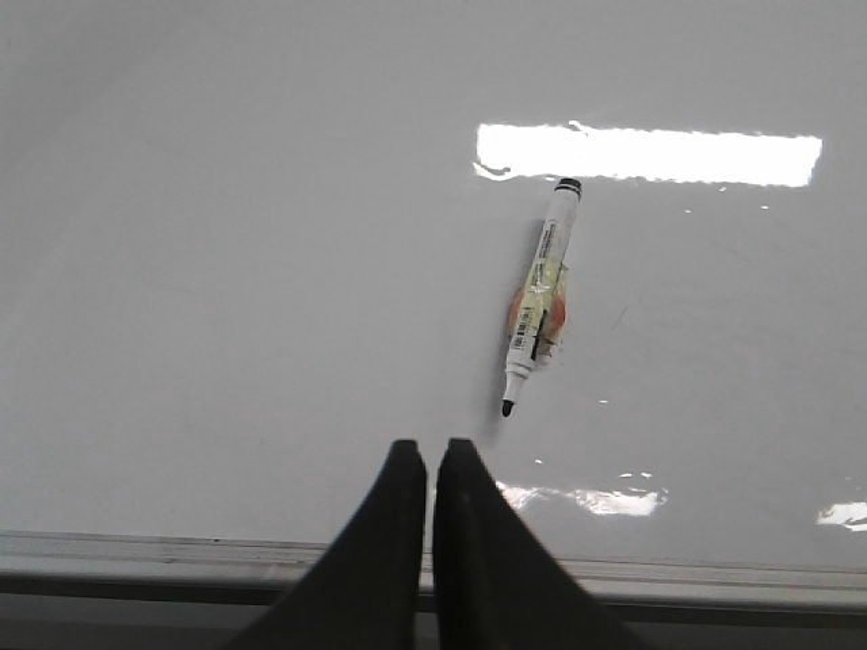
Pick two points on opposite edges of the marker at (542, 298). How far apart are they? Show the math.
True size ~ 2.4 cm
Edges: (518, 295), (563, 301)
Size in the image = sqrt((563 - 518)**2 + (301 - 295)**2) = 45 px
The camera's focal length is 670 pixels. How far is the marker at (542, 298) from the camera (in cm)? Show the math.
Depth = focal length * true size / size in the image = 670 * 2.4 / 45 = 35.7 cm
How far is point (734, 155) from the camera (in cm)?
41.4
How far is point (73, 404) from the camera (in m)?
0.336
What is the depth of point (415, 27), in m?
0.433
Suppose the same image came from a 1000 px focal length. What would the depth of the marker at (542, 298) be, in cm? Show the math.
Depth = focal length * true size / size in the image = 1000 * 2.4 / 45 = 53.3 cm
